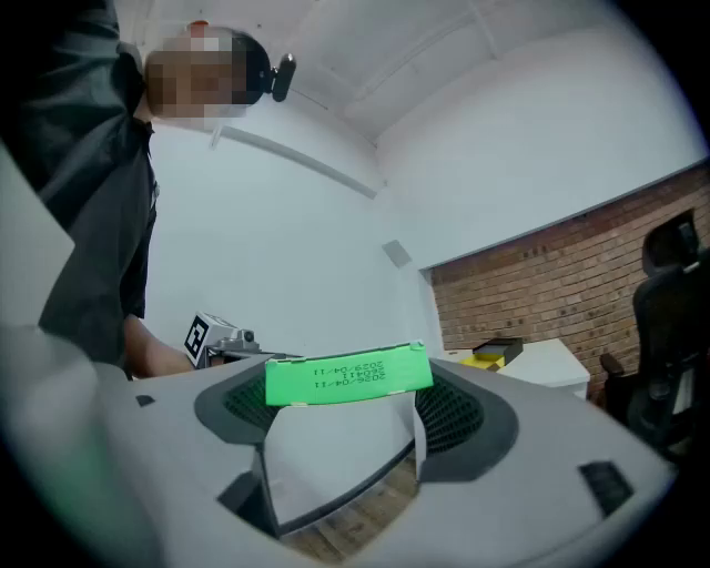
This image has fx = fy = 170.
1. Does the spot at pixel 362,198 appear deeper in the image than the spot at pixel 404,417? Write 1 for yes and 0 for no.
1
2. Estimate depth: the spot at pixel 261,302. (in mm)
Depth: 644 mm.
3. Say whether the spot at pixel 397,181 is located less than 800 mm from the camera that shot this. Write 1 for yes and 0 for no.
0
